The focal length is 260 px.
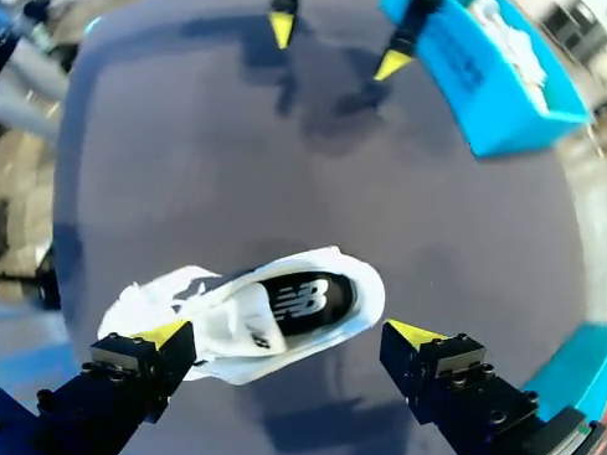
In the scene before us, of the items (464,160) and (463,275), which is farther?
(464,160)

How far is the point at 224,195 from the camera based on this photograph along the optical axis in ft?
0.935

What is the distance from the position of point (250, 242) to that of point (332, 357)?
0.158 metres

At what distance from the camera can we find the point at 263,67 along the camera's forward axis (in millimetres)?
321

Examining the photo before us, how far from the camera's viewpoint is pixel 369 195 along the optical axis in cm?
29.8

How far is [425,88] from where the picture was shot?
0.339 metres

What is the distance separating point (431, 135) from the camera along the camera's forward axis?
1.059ft

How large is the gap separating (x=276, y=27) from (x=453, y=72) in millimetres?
284

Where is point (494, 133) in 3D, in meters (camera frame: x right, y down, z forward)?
(0.263, -0.128, 0.269)

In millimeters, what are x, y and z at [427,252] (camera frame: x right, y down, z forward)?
(152, 30, 293)

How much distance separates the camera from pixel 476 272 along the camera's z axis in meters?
0.294

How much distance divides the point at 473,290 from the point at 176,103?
1.565 feet

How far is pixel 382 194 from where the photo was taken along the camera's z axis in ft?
0.985

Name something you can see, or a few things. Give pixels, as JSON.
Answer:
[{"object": "shoe", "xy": [247, 313]}]

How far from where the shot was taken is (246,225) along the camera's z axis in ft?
0.923

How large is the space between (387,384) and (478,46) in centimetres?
45.1

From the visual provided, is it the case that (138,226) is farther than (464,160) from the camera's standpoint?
No
